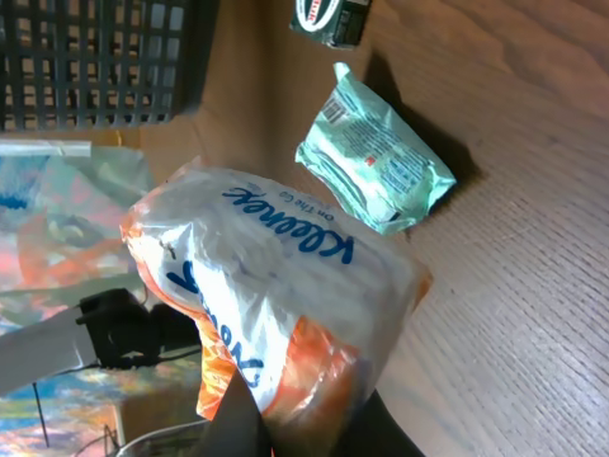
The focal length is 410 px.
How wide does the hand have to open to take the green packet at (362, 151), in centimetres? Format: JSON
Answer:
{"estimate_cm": 6}
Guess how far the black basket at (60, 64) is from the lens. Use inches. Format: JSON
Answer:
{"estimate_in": 18}
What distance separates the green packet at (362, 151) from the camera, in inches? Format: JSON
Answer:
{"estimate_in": 10}
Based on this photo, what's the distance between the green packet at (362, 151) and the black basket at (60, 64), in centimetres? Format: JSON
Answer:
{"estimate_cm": 38}
